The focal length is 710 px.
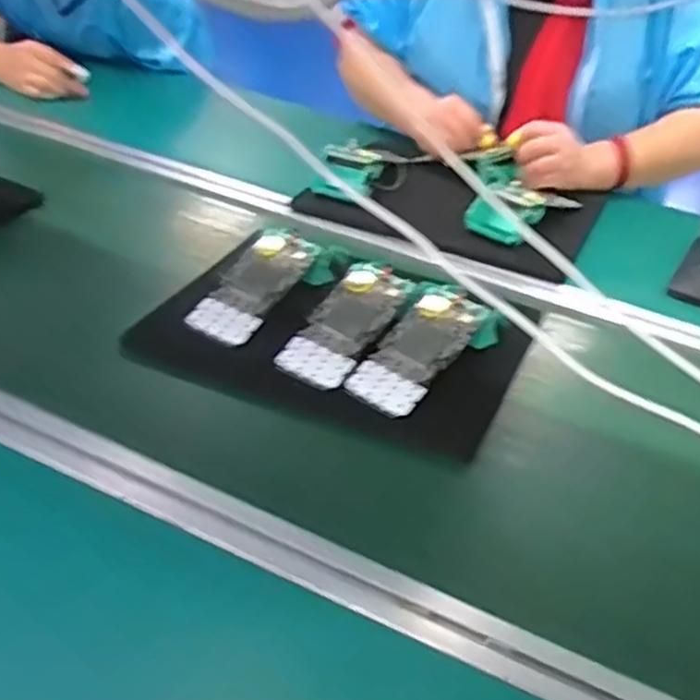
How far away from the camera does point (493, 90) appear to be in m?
1.055

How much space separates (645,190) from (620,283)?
251mm

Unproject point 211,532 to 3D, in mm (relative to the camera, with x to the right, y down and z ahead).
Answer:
(-101, 138, 534)

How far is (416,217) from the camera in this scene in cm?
97.4

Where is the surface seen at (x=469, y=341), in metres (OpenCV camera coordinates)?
(0.114, -0.006, 0.668)

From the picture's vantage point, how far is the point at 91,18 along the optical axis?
52.27 inches

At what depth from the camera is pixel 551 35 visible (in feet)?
3.333

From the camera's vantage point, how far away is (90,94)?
1184 mm

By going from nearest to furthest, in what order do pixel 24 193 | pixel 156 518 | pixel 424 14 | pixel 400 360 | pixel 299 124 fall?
pixel 156 518
pixel 400 360
pixel 24 193
pixel 424 14
pixel 299 124

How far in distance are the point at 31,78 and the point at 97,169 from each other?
0.254m

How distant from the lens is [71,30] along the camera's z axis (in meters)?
1.284

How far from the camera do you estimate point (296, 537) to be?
20.32 inches

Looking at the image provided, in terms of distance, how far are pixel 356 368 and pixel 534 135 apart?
51.3cm

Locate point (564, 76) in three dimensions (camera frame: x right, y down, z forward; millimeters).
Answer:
(298, -367, 1013)

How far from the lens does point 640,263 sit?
928 mm

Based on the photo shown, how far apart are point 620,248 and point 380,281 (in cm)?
39.9

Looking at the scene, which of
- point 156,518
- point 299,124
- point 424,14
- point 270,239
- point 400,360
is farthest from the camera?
point 299,124

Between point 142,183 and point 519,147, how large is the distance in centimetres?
49.1

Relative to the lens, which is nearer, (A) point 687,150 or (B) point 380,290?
(B) point 380,290

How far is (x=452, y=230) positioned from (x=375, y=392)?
0.405 m

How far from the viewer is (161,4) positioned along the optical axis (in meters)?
1.295

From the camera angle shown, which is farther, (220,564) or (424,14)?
(424,14)

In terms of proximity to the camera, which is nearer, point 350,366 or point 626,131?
point 350,366
